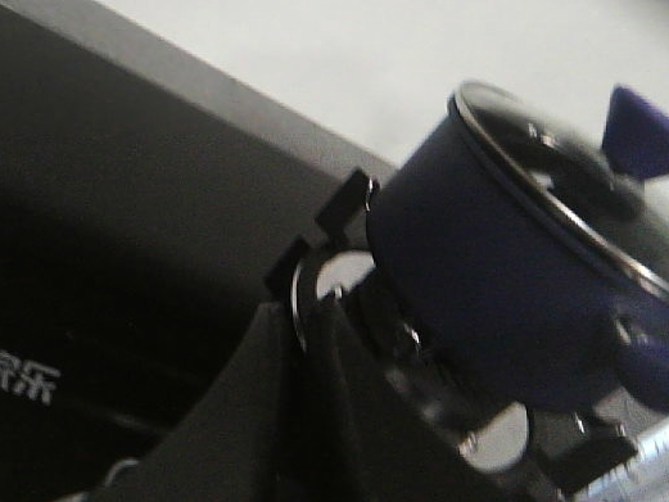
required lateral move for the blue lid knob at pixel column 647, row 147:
Right.
